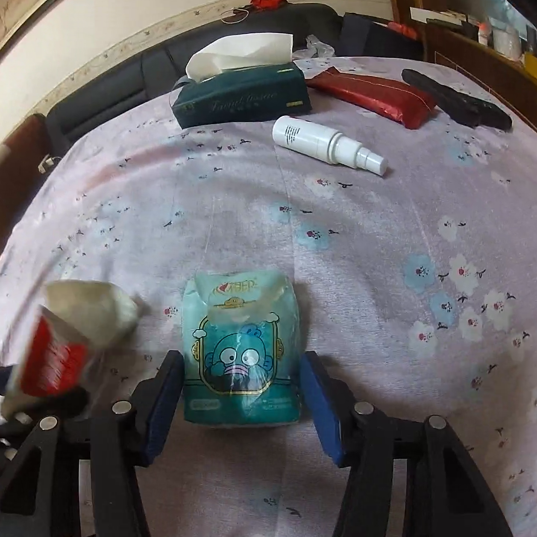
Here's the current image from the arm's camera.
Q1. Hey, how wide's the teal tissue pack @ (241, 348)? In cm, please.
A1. around 5.6 cm

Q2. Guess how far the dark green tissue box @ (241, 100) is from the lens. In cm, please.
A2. around 22.0 cm

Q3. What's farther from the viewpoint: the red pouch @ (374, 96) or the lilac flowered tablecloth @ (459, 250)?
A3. the red pouch

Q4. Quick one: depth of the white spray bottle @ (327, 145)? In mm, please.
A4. around 167 mm

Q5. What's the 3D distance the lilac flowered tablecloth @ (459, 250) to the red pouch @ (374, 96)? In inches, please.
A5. around 8.0 in

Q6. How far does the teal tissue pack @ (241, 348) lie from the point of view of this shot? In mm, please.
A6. around 114 mm

